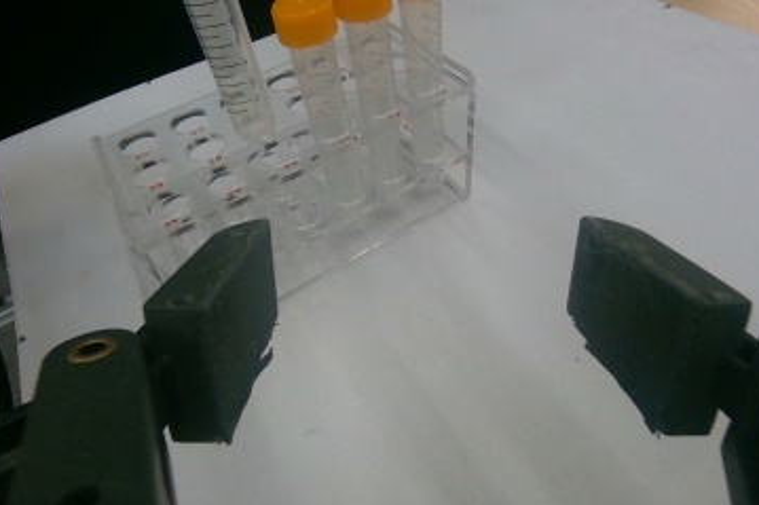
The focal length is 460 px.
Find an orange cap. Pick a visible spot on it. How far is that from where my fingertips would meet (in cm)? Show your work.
Where the fingertips would meet: at (426, 288), depth ≈ 11.2 cm
Orange cap: at (305, 22), depth ≈ 14.7 cm
Forward = object depth - fingertip depth = 14.7 - 11.2 = 3.5 cm
Right of the fingertips ≈ -3.6 cm
Down from the fingertips ≈ -8.3 cm
Distance = sqrt(forward^2 + right^2 + down^2) = sqrt(3.5^2 + (-3.6)^2 + (-8.3)^2) = 9.7 cm
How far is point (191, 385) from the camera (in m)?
0.072
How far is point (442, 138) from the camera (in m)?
0.215
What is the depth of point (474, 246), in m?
0.232
